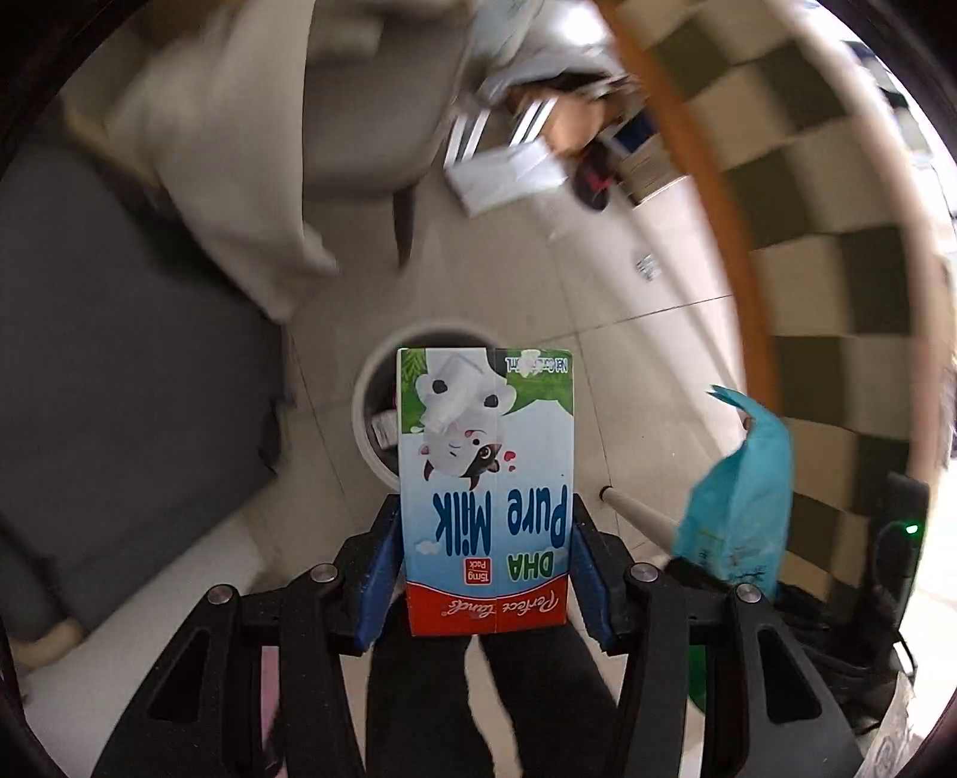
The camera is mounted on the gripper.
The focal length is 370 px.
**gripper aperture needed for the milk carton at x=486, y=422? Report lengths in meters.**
Around 0.048 m across.

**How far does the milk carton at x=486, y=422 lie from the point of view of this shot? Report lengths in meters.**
About 0.101 m from the camera.

